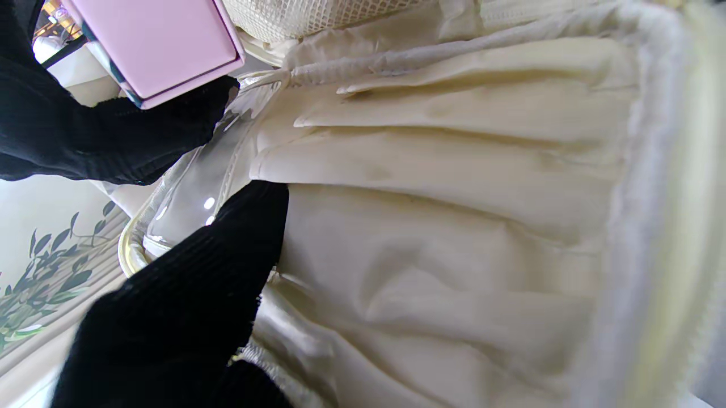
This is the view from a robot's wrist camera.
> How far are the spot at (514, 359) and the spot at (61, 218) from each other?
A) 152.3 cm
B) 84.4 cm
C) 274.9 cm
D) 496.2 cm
B)
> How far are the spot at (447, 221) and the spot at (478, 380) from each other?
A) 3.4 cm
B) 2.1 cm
A)
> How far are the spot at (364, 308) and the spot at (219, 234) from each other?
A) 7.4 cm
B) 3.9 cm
B)
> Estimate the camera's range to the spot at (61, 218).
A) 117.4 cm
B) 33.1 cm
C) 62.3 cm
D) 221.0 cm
C)
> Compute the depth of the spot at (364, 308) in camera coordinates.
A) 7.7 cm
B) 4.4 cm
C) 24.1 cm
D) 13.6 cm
A)
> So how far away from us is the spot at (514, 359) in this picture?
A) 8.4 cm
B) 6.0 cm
B)
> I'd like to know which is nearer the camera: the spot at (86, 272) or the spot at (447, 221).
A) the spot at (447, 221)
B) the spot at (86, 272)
A)
